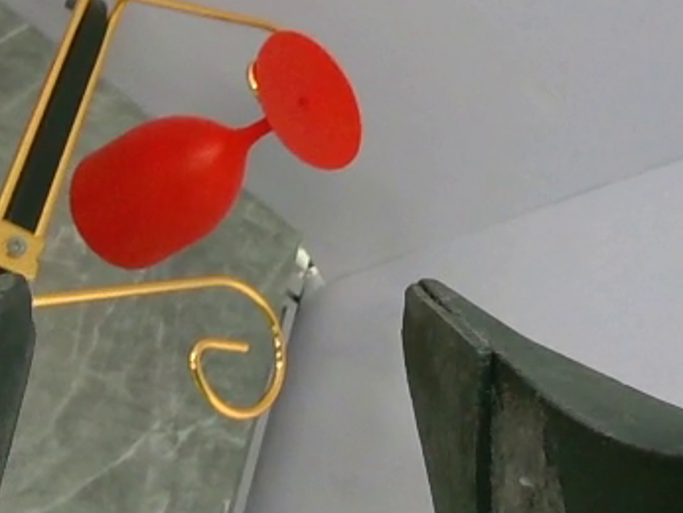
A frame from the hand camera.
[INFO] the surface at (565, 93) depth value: 0.555 meters
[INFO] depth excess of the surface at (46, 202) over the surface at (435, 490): 0.130 meters
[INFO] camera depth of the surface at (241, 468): 0.643 meters
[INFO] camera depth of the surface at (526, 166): 0.613 meters
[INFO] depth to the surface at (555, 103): 0.563 meters
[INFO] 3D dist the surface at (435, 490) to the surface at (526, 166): 0.509 meters
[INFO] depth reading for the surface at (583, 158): 0.594 meters
